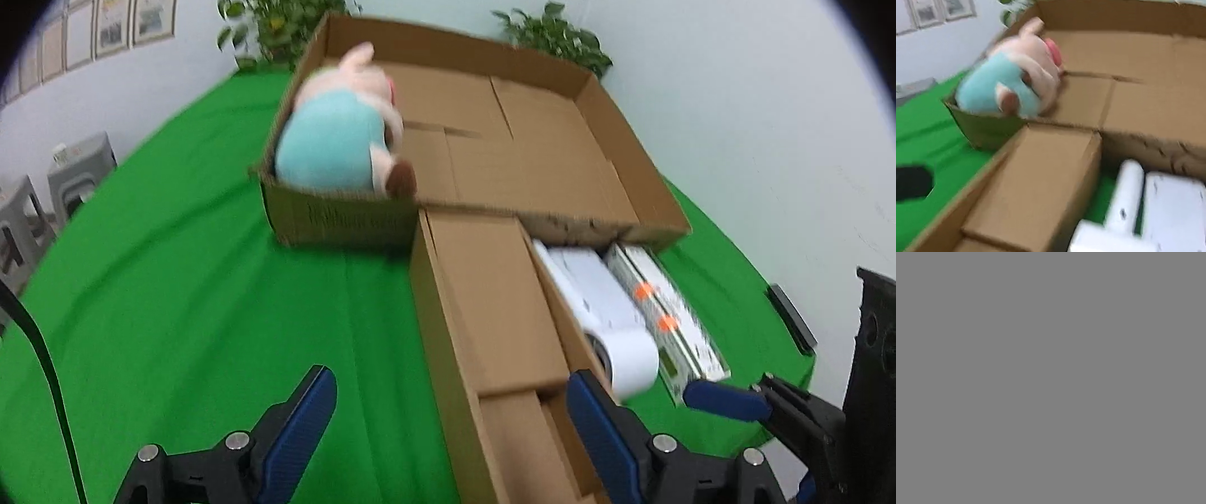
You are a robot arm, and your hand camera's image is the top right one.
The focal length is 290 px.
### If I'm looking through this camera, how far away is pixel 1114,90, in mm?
430 millimetres

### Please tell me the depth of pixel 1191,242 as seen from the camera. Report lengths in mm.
205 millimetres

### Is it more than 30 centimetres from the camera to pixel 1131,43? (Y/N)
Y

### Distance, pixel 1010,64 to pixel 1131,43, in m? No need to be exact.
0.29 metres

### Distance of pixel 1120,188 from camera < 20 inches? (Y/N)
Y

